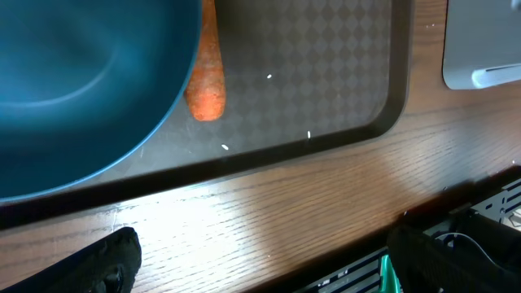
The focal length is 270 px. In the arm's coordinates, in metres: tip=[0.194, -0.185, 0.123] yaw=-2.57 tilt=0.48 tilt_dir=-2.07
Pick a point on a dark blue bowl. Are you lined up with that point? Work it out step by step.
Dark blue bowl: pixel (98, 54)
Going straight down, the gripper lands at: (192, 154)
Offset right in the image ≈ -0.057 m
Offset up in the image ≈ 0.074 m
Image right, in the arm's axes = (cos(yaw), sin(yaw)) = (cos(-2.57), sin(-2.57)) = (-0.841, -0.541)
Image up, in the arm's axes = (-sin(yaw), cos(yaw)) = (0.541, -0.841)
Move = offset right · image right + offset up · image up = -0.057 · (-0.841, -0.541) + 0.074 · (0.541, -0.841) = (0.088, -0.031) m
New position = tip + move = (0.194, -0.185) + (0.088, -0.031) = (0.282, -0.216) m
Distance to move = √(0.088² + (-0.031)²) = 0.093 m
Lined up (within 0.02 m)? 0.093 ≥ 0.02, so no
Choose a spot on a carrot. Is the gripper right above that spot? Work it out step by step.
Carrot: pixel (205, 89)
Going straight down, the gripper lands at: (192, 154)
Offset right in the image ≈ 0.006 m
Offset up in the image ≈ 0.051 m
Image right, in the arm's axes = (cos(yaw), sin(yaw)) = (cos(-2.57), sin(-2.57)) = (-0.841, -0.541)
Image up, in the arm's axes = (-sin(yaw), cos(yaw)) = (0.541, -0.841)
Move = offset right · image right + offset up · image up = 0.006 · (-0.841, -0.541) + 0.051 · (0.541, -0.841) = (0.023, -0.046) m
New position = tip + move = (0.194, -0.185) + (0.023, -0.046) = (0.217, -0.231) m
Distance to move = √(0.023² + (-0.046)²) = 0.051 m
Lined up (within 0.02 m)? 0.051 ≥ 0.02, so no
